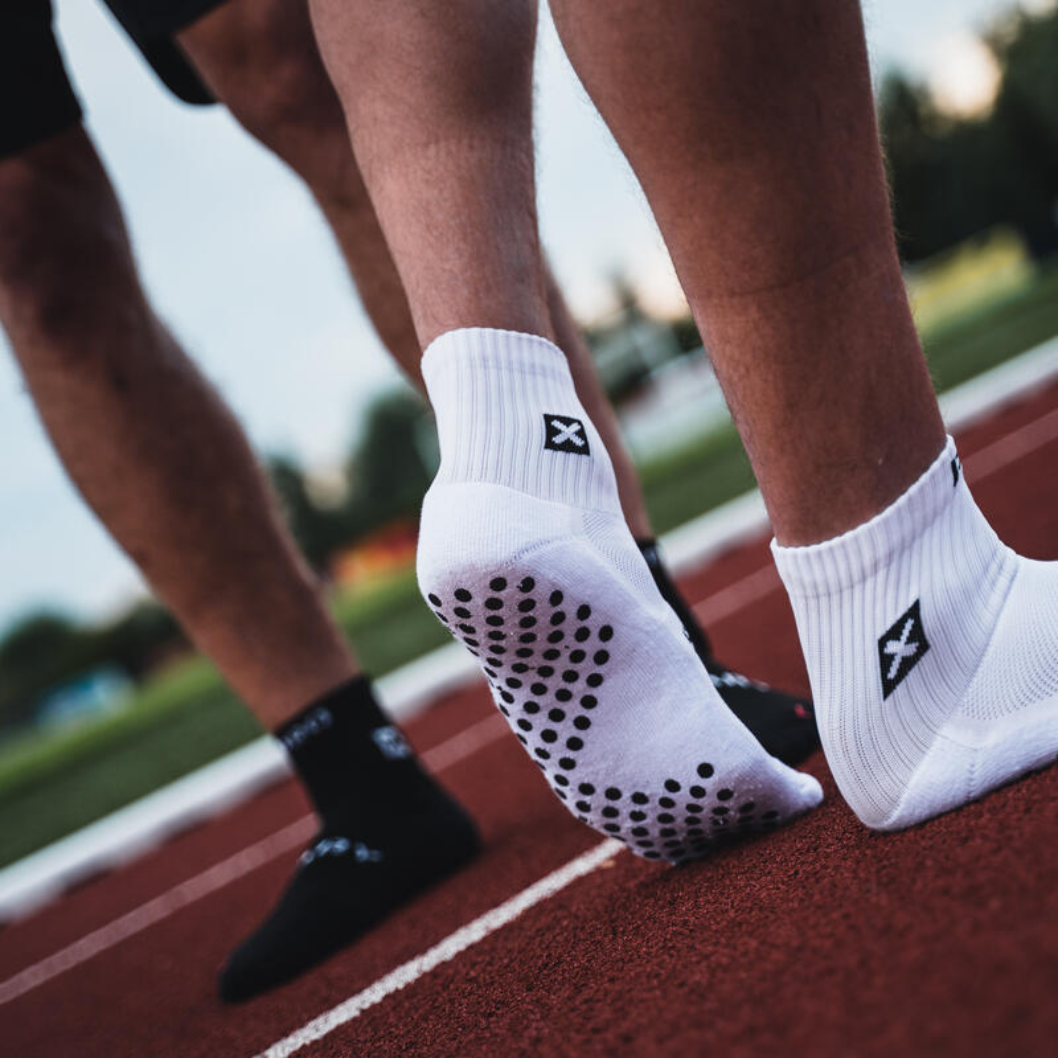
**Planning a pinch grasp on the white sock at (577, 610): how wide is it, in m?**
0.099

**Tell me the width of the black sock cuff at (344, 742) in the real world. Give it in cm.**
7.4

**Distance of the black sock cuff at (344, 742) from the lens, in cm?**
125.5

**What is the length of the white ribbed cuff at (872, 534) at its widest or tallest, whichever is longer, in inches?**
4.1

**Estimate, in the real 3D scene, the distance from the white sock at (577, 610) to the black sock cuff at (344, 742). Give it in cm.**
36.9

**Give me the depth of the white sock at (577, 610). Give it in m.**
0.936

